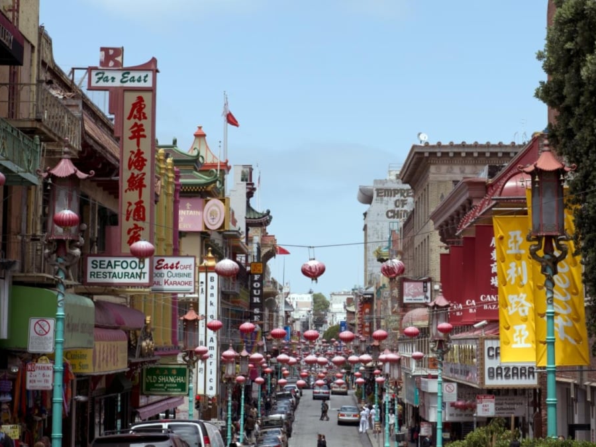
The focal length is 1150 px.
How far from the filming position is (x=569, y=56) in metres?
23.4

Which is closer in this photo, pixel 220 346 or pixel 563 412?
pixel 563 412

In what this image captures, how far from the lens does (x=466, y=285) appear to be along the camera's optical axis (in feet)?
127

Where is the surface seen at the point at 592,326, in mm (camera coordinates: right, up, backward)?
(6242, -2177, -24472)

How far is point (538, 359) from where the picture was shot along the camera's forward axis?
81.0ft

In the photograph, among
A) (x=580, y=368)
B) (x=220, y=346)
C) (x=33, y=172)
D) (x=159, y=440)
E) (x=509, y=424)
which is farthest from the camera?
(x=220, y=346)

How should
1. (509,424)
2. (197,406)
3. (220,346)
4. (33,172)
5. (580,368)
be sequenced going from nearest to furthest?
(33,172) < (580,368) < (509,424) < (197,406) < (220,346)

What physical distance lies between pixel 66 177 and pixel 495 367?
14406mm

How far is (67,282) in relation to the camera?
1006 inches

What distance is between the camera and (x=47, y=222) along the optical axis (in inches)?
1040

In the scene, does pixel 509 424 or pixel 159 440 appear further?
pixel 509 424

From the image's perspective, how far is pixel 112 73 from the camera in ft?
112

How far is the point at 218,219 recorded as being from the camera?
65.3 metres

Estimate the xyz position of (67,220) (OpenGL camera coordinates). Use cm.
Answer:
(-433, 6, -2157)

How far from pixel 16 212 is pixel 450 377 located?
19718 millimetres

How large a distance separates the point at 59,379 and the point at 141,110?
14.1m

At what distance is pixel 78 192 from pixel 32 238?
20.3 ft

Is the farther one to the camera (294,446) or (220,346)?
(220,346)

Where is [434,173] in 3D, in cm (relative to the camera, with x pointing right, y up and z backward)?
(841, 307, -7117)

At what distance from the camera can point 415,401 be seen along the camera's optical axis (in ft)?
208

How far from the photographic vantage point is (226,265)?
36.6m

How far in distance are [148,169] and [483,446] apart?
13.7 meters

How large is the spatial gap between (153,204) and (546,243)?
16408 millimetres
